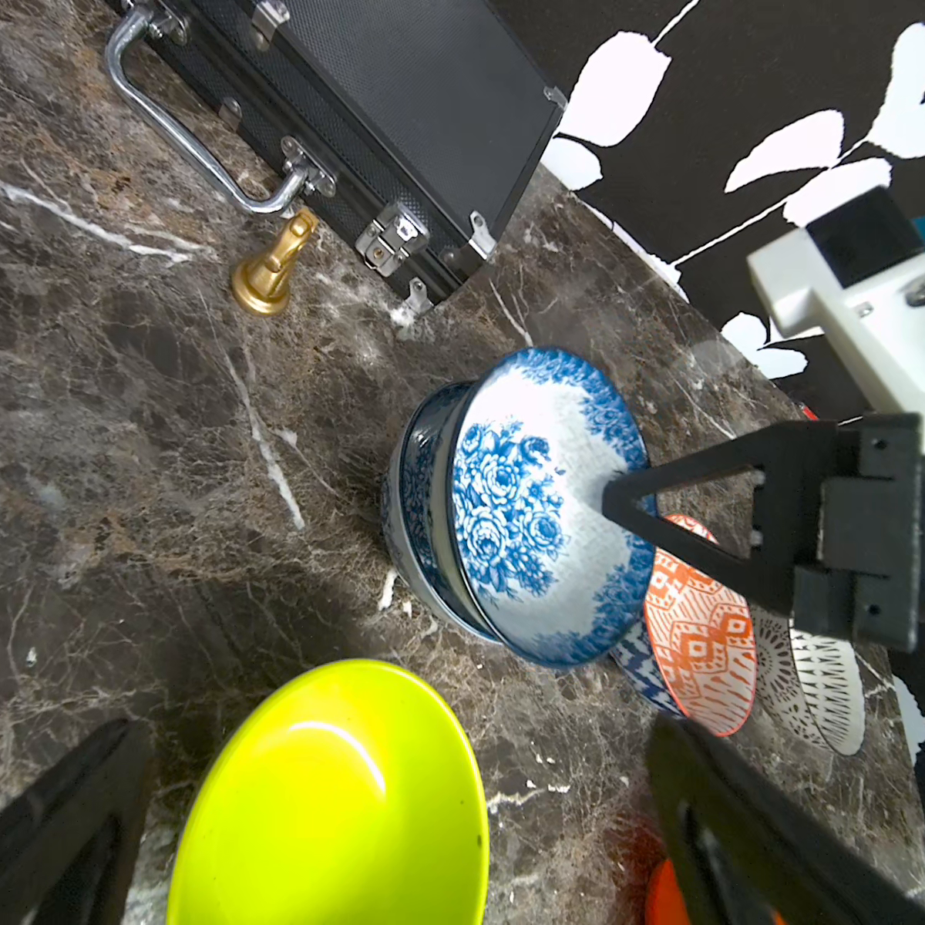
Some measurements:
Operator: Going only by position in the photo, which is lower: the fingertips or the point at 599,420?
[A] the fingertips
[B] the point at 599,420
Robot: A
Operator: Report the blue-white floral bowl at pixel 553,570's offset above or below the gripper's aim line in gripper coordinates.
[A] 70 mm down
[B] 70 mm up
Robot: A
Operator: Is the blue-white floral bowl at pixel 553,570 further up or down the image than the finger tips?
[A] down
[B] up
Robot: B
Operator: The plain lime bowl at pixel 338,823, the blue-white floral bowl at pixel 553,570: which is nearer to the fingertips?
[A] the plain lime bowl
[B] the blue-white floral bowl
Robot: A
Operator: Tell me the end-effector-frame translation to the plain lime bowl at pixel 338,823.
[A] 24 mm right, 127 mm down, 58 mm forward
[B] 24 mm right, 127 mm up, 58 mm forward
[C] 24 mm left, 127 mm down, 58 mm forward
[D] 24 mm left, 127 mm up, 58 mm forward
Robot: C
